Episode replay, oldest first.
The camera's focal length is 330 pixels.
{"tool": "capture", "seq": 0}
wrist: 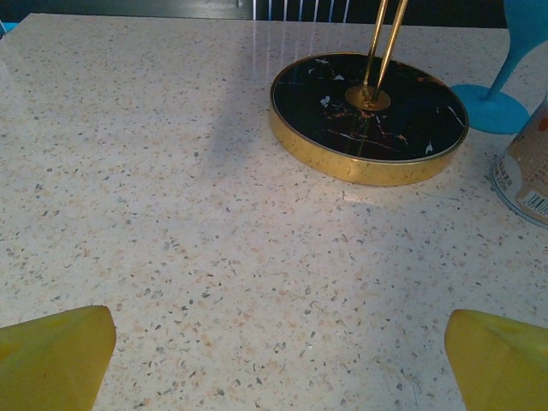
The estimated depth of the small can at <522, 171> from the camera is 209 mm.
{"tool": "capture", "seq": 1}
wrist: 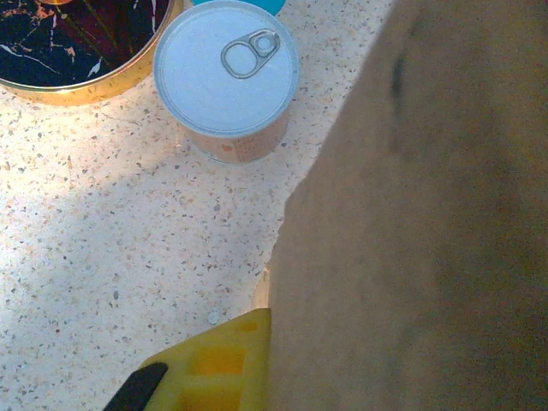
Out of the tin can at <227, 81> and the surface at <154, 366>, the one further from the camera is the tin can at <227, 81>.
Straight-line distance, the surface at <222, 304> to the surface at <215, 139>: 108 mm.
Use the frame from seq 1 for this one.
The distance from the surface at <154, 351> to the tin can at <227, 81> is 169 mm.
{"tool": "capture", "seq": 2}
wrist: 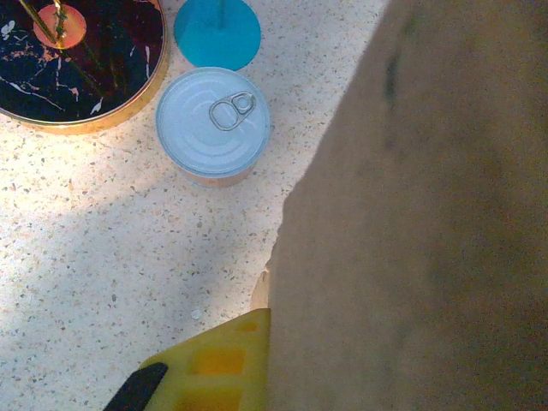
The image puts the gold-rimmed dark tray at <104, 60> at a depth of 251 mm.
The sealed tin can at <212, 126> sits 221 mm from the camera.
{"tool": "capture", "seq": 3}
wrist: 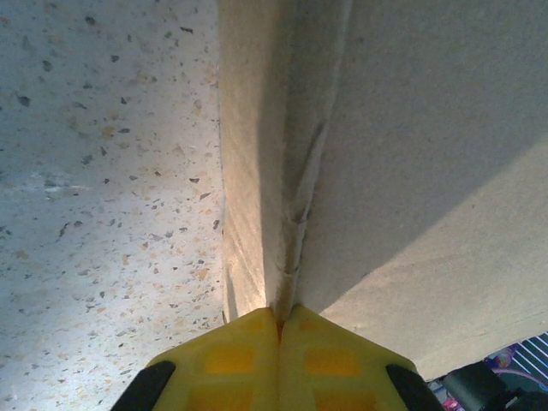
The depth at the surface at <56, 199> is 91 mm.
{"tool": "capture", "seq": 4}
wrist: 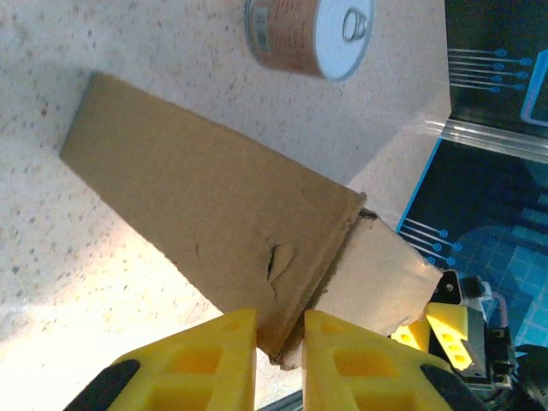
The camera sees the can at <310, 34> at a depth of 206 mm.
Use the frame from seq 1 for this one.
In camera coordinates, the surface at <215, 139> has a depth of 171 mm.
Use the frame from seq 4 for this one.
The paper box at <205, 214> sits 111 mm from the camera.
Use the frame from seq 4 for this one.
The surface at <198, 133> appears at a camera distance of 121 mm.
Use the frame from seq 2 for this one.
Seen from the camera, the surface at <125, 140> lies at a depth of 268 mm.
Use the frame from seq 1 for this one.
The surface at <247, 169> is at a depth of 228 mm.
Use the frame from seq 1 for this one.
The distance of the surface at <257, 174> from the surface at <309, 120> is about 53 mm.
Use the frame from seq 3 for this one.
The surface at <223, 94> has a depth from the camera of 93 mm.
